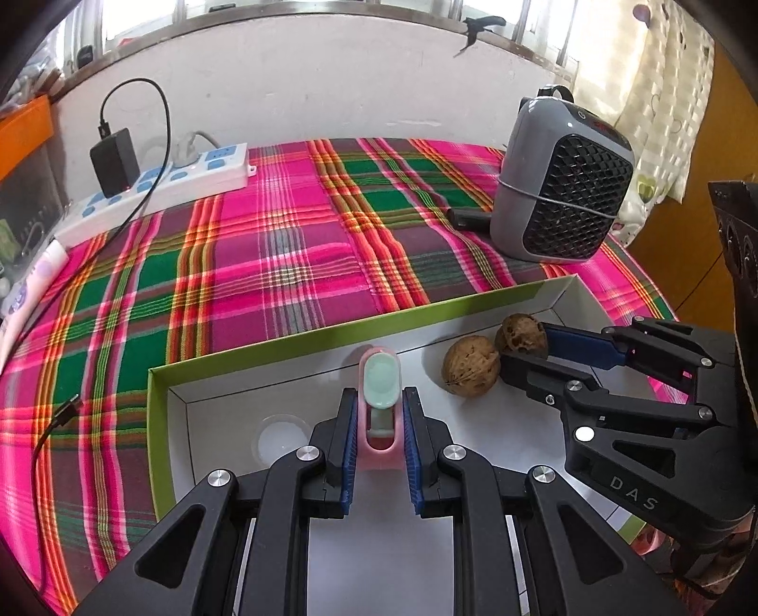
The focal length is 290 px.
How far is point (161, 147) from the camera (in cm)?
28.6
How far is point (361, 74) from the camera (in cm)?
31.6
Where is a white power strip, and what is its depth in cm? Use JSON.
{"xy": [222, 169], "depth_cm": 21.7}
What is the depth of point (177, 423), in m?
0.10
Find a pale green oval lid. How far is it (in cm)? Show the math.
Pixel: (383, 366)
Opposite edges: (363, 380), (400, 380)
Size in the image = 400 - 363 = 37 px
Actual size ~ 1.4 cm
Depth = focal length * actual size / size in the image = 290 * 1.4 / 37 = 11.0 cm
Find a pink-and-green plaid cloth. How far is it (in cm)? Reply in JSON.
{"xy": [338, 231], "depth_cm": 20.6}
